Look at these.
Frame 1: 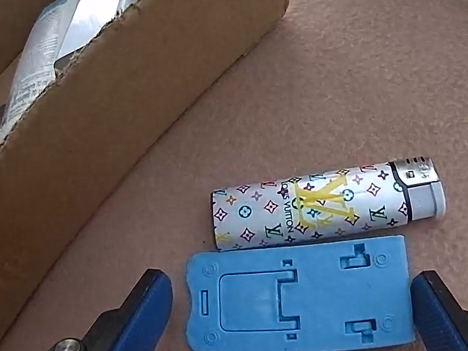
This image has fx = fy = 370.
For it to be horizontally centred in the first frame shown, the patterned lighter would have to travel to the left.
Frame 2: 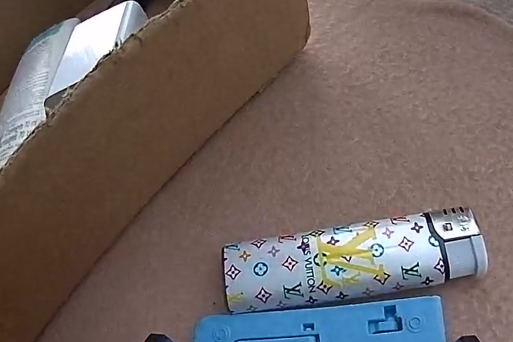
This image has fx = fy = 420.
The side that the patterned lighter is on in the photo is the right.
